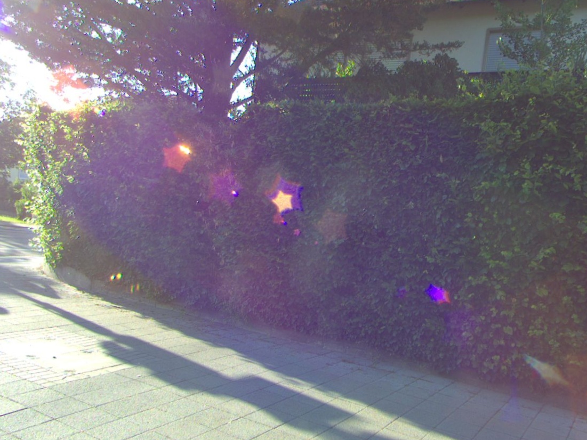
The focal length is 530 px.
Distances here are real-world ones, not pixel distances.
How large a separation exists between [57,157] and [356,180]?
5.72 metres

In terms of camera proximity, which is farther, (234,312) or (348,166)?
(234,312)

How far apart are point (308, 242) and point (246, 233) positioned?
934mm

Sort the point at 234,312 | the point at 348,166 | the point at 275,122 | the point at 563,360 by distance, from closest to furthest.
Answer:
1. the point at 563,360
2. the point at 348,166
3. the point at 275,122
4. the point at 234,312

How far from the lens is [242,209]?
22.4 ft

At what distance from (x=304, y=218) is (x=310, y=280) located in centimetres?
74

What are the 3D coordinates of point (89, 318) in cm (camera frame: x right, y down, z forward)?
(-257, 122, 684)

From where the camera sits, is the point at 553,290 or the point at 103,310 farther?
the point at 103,310

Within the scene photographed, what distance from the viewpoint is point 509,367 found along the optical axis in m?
5.01

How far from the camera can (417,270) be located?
18.3ft

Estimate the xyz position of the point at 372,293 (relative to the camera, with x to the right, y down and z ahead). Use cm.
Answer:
(90, 80, 587)

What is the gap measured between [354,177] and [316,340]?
1990mm

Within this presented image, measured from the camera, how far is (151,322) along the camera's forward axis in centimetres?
690

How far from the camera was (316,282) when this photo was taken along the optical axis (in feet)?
20.7

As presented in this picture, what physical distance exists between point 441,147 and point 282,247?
226 centimetres

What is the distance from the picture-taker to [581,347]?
453 cm

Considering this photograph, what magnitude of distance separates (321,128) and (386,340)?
2485mm

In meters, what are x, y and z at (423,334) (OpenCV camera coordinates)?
(1.40, 1.20, 5.54)

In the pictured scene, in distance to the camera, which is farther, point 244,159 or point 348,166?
point 244,159

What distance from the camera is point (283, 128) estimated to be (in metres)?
6.48

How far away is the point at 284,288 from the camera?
652 cm

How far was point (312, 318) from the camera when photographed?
6409 millimetres

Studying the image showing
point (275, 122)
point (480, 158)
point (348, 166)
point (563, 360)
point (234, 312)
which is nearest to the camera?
point (563, 360)
